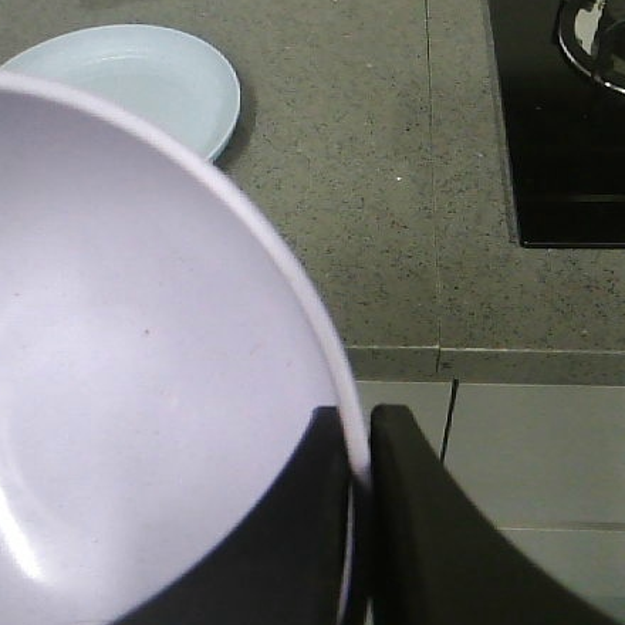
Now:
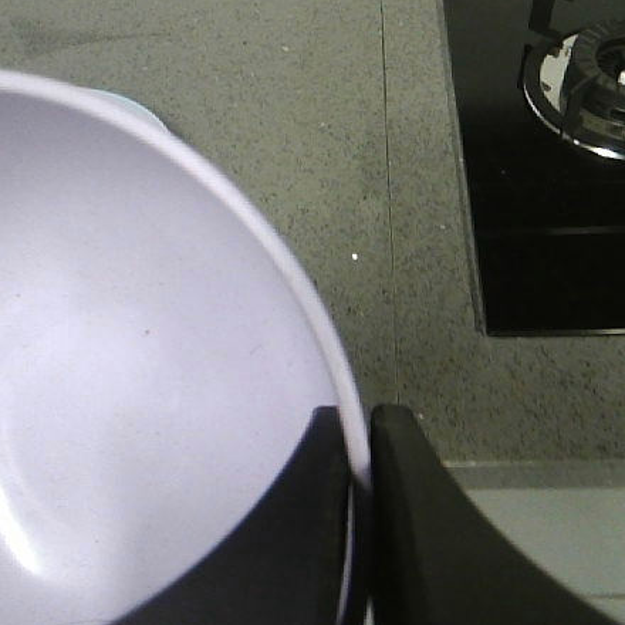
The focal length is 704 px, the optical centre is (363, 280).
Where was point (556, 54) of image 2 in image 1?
[589, 8]
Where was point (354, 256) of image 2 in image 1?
[398, 178]
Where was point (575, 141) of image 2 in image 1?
[607, 83]
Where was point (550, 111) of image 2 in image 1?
[583, 56]
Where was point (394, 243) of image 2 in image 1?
[435, 167]
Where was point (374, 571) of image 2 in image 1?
on the gripper
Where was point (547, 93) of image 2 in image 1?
[581, 43]
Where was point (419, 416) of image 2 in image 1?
[457, 311]
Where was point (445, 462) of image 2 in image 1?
[480, 349]
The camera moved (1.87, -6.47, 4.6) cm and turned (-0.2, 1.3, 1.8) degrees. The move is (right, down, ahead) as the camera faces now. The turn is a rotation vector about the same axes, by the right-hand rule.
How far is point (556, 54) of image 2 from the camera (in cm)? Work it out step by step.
Same point in image 1: (589, 8)
Lens distortion: small
With the camera's turn undone = (589, 8) rotated by (0.2, -1.3, -1.8) degrees = (563, 0)
Parallax in y = 0 - 54 = -54 px
Pixels from centre = 0 - 280 = -280 px
Depth = (focal length * move down - pixels from centre * move ahead) / parallax = (704 * (-6.47) - (-280) * 4.6) / (-54) = (-4554.88 - (-1288)) / (-54) = -3266.88 / (-54) = 60.5 cm
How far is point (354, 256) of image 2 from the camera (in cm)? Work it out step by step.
Same point in image 1: (398, 178)
Lens distortion: small
With the camera's turn undone = (398, 178) rotated by (0.2, -1.3, -1.8) degrees = (379, 175)
Parallax in y = 175 - 256 = -81 px
Pixels from centre = 175 - 280 = -105 px
Depth = (focal length * move down - pixels from centre * move ahead) / parallax = (704 * (-6.47) - (-105) * 4.6) / (-81) = (-4554.88 - (-483)) / (-81) = -4071.88 / (-81) = 50.3 cm
